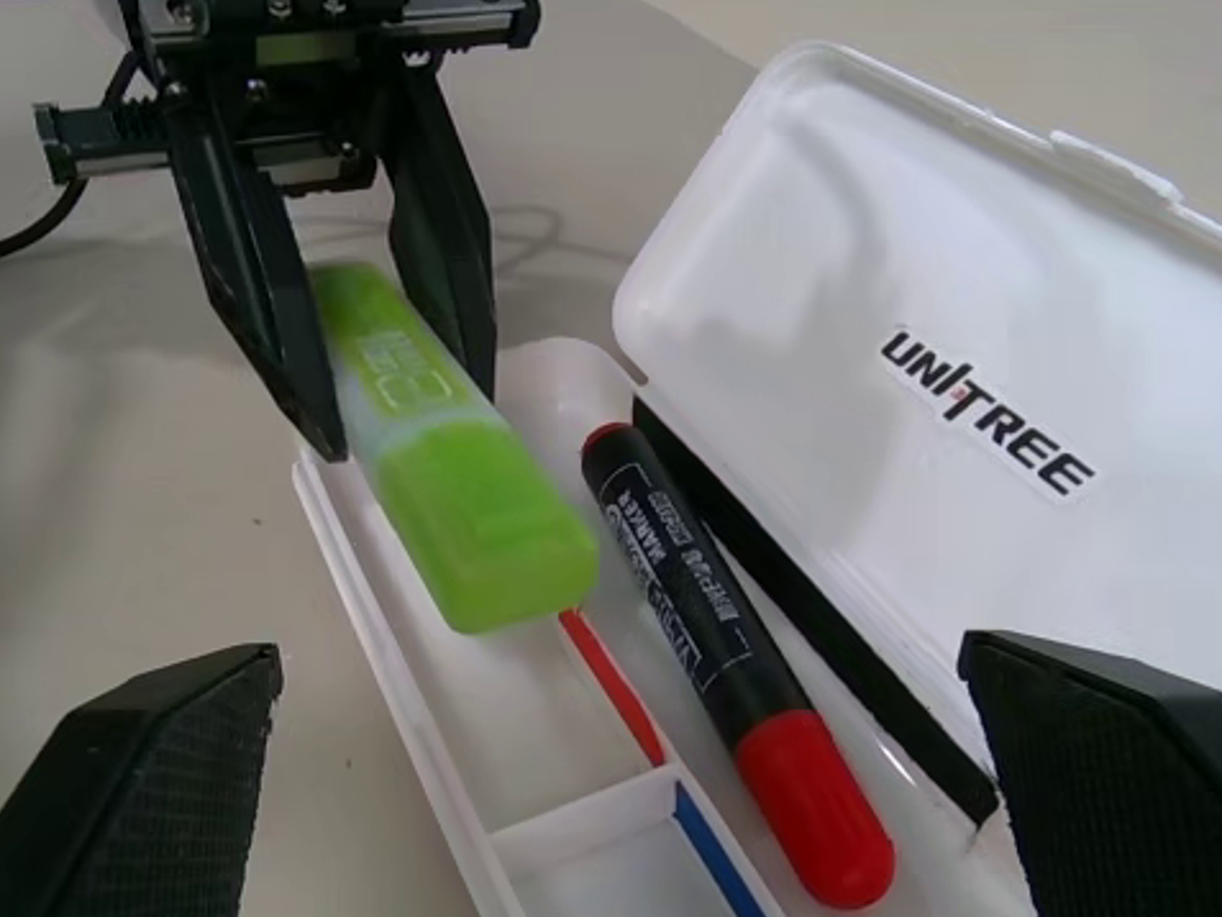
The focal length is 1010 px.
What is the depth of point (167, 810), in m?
0.07
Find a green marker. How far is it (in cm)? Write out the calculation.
Pixel: (503, 554)
Endpoints: (369, 481), (493, 410)
Span in the image = sqrt((493 - 369)**2 + (481 - 410)**2) = 143 px
Real span ~ 2.7 cm
Depth = focal length * real span / span in the image = 1010 * 2.7 / 143 = 19.1 cm
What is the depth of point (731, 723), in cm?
18.7
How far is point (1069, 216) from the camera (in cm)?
18.9
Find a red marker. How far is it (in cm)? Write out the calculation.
Pixel: (795, 772)
Endpoints: (696, 688), (774, 644)
Span in the image = sqrt((774 - 696)**2 + (688 - 644)**2) = 90 px
Real span ~ 1.7 cm
Depth = focal length * real span / span in the image = 1010 * 1.7 / 90 = 19.1 cm
